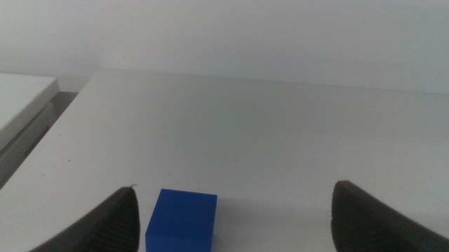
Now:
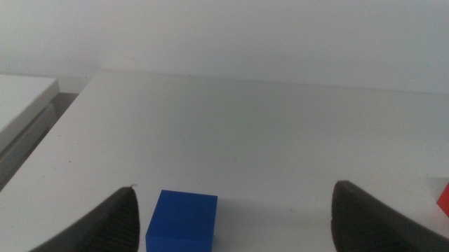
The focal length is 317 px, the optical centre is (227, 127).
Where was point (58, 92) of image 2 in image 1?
[58, 91]
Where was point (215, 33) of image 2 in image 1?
[215, 32]
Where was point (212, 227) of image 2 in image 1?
[211, 226]
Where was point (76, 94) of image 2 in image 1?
[75, 93]
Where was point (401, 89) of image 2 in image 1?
[401, 89]
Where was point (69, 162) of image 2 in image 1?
[69, 160]
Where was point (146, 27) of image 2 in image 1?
[146, 26]
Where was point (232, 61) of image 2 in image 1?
[232, 61]
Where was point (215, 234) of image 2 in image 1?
[214, 234]
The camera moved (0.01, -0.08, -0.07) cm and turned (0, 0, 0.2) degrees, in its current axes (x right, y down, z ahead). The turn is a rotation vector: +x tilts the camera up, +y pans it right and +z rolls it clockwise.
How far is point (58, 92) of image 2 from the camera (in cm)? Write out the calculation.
Same point in image 1: (58, 91)
Lens distortion: small
Corrected for the turn = (58, 91) rotated by (0, 0, -0.2) degrees = (58, 92)
Disparity in x = 58 - 58 = 0 px, too small to triangulate
Depth by eye ≈ 56.8 cm
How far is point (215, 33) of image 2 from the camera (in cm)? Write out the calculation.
Same point in image 1: (215, 32)
Lens distortion: small
Corrected for the turn = (215, 32) rotated by (0, 0, -0.2) degrees = (215, 32)
Disparity in y = 32 - 33 = -1 px, too small to triangulate
Depth by eye ≈ 57.8 cm
